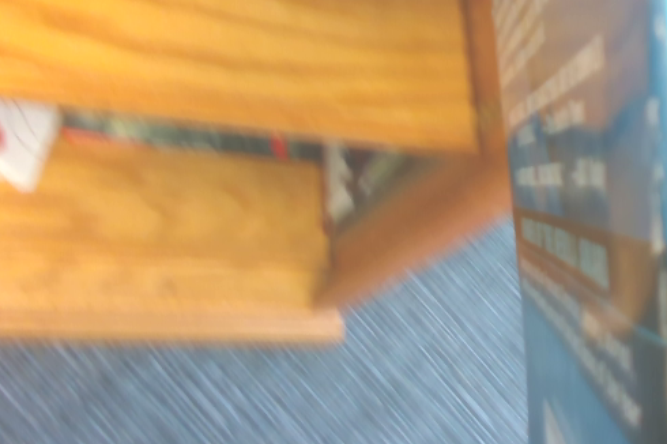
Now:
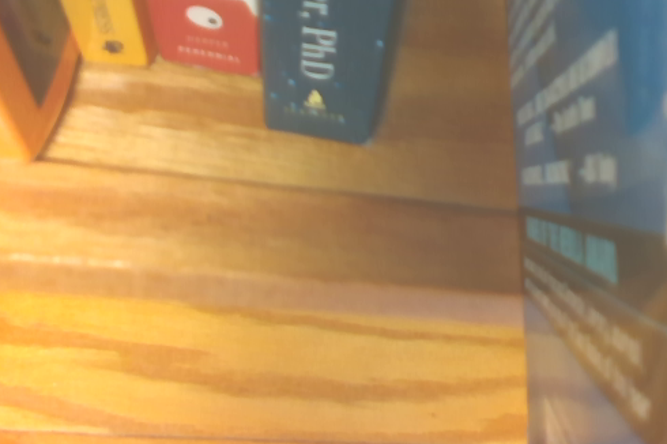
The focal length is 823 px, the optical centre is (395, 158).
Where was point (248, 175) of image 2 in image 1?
out of view
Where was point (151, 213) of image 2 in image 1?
out of view
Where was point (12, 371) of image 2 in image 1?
out of view
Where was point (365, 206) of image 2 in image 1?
out of view
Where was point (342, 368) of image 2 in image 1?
[227, 47]
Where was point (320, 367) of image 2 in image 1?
[209, 44]
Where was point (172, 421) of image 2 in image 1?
[91, 68]
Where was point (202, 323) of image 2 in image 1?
[112, 1]
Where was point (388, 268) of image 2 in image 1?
out of view
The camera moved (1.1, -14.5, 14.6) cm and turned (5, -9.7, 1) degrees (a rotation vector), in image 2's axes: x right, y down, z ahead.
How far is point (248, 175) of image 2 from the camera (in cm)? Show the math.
Same point in image 1: out of view, so can't triangulate
Depth ≈ 15.6 cm
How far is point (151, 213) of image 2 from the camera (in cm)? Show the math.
Same point in image 1: out of view, so can't triangulate
Depth ≈ 14.8 cm
